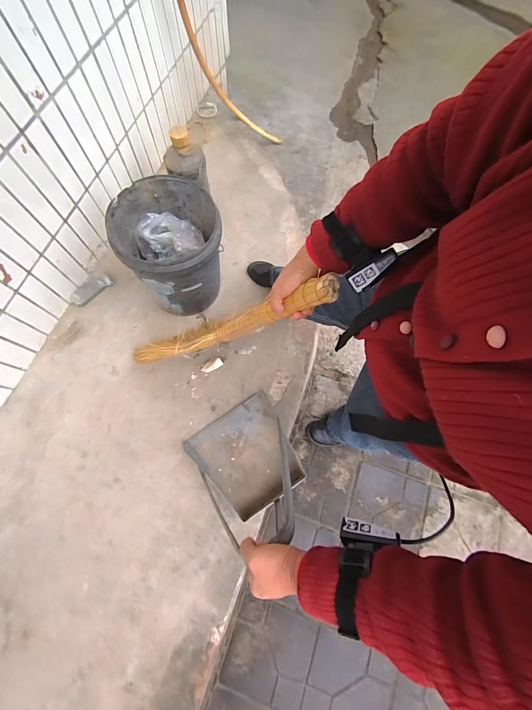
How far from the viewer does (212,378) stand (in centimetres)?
110.3

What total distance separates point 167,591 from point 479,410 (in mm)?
1055

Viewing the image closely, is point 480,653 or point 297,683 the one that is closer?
point 480,653

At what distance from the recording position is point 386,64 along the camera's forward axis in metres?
1.953

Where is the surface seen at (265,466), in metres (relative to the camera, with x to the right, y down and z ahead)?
(-0.004, 0.357, 1.027)

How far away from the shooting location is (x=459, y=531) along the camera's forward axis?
3.780ft

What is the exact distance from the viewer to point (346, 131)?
1772mm

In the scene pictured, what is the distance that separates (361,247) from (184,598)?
1.060 meters

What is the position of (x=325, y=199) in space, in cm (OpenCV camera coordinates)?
(30.7, -81.6, 158.5)

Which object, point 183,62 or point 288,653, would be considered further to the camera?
point 183,62

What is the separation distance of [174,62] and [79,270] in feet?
3.100

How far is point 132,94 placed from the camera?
3.540 feet

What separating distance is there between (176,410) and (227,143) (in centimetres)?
126.7

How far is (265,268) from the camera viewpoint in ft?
3.894

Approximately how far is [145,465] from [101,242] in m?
0.854

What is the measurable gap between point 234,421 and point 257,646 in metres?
0.707

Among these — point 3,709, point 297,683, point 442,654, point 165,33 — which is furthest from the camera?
point 165,33

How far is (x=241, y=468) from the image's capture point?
3.341 ft

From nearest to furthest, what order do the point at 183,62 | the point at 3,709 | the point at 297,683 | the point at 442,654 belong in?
the point at 442,654 → the point at 3,709 → the point at 297,683 → the point at 183,62

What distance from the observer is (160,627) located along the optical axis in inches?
35.68

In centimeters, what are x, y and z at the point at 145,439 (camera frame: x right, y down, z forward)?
(-39.1, 27.0, 101.3)

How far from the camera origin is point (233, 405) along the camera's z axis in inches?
42.54

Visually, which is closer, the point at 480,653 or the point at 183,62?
the point at 480,653
